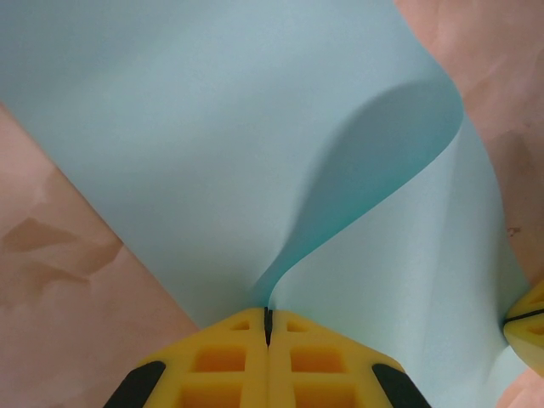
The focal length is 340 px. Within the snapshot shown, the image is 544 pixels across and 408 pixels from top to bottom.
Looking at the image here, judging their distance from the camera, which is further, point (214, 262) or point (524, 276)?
point (524, 276)

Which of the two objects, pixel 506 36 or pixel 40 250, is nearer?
pixel 40 250

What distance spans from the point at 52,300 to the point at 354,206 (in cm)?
8.4

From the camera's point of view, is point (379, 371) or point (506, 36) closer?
point (379, 371)

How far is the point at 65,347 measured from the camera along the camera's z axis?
0.08 metres

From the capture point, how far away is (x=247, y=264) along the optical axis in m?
0.09

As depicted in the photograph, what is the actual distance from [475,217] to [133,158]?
0.11 metres

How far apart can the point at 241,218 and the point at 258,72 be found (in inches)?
1.53

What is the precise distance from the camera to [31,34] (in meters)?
0.07

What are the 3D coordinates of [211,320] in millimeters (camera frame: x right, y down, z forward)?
(-15, 31, 92)

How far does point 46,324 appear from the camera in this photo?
0.08m

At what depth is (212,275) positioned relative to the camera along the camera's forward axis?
91mm

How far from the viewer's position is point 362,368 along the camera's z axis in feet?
0.20

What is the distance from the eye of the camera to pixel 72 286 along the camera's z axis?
0.08 meters

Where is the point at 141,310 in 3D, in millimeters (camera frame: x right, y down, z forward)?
(-33, 27, 87)

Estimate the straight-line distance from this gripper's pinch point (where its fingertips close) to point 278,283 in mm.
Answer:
13

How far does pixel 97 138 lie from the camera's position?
0.08 m

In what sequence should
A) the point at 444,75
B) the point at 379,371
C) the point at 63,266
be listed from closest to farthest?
the point at 379,371, the point at 63,266, the point at 444,75

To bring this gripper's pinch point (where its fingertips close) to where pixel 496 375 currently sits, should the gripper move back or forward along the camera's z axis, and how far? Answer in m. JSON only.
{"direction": "forward", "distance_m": 0.026}

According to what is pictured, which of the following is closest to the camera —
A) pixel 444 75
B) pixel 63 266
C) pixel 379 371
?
pixel 379 371

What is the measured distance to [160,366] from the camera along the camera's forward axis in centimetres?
6.3

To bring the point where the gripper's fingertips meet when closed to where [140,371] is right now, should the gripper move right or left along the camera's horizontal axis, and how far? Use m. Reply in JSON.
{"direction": "left", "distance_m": 0.024}

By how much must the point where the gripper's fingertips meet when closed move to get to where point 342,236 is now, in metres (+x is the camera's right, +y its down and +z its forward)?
(0.021, -0.026, 0.004)

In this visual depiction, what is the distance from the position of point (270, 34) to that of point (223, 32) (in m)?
0.01

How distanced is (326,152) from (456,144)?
0.146 feet

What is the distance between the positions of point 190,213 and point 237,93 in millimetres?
34

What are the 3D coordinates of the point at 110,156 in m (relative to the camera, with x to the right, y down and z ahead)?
(-0.038, -0.012, 0.082)
